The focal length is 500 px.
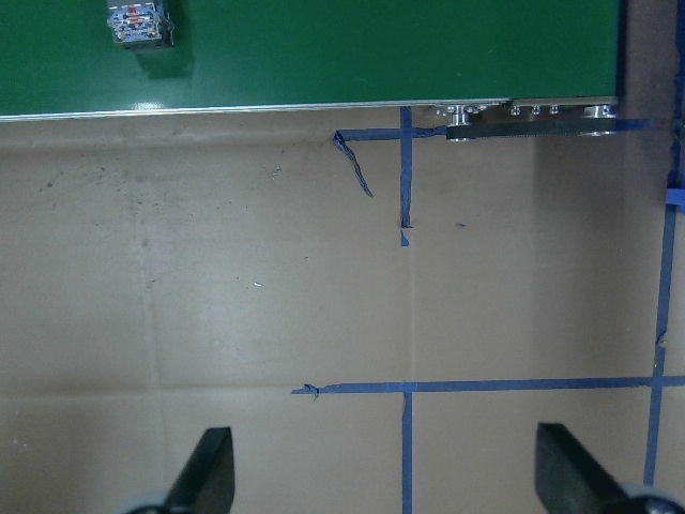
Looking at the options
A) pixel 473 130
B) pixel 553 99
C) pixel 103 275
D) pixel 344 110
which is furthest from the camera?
pixel 103 275

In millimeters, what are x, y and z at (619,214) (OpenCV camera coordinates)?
(249, -38, 451)

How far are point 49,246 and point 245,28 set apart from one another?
0.279 metres

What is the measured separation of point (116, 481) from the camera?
50.8cm

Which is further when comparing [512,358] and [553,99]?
[512,358]

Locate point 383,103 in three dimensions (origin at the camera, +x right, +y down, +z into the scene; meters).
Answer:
(0.029, -0.115, 0.373)

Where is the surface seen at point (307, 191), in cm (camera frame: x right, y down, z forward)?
(-3.4, -6.0, 45.5)

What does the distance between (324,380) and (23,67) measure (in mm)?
364

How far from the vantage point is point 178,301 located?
0.475 meters

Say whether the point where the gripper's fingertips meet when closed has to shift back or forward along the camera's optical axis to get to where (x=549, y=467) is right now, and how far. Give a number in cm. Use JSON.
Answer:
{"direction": "back", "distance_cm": 2.6}

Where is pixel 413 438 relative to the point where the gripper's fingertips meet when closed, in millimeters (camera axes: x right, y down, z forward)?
(56, 121, 331)

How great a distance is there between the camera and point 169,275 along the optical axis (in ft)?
1.546

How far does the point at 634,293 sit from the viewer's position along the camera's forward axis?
1.517 ft

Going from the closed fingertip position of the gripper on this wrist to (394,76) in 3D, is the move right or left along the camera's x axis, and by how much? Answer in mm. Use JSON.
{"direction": "right", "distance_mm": 25}

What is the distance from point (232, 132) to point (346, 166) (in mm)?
106

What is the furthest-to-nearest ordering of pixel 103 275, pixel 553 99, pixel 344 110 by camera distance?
pixel 103 275, pixel 344 110, pixel 553 99

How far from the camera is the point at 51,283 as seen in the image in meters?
0.475

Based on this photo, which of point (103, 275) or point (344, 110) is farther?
point (103, 275)

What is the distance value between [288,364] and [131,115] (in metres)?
0.260

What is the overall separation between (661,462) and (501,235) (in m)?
0.282

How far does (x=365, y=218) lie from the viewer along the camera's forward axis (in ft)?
1.502

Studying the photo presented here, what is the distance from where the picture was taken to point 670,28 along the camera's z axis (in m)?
0.423

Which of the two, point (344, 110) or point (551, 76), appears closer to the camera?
point (551, 76)

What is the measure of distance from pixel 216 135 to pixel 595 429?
17.98 inches

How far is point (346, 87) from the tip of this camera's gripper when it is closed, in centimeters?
27.9

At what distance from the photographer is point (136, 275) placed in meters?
0.472

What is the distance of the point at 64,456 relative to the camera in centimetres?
50.5
